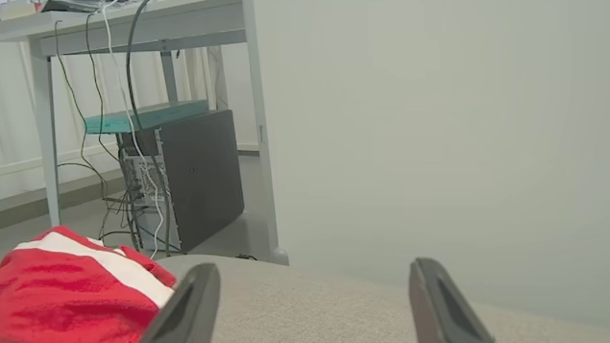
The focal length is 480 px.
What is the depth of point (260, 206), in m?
2.23
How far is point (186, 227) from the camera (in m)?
1.70
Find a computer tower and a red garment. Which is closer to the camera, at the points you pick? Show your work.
Computer tower: pixel (182, 158), depth: about 162.9 cm
Red garment: pixel (59, 313), depth: about 39.4 cm
Compare the depths: 39.4 < 162.9
Closer to the camera: red garment
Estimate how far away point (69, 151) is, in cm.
259.0
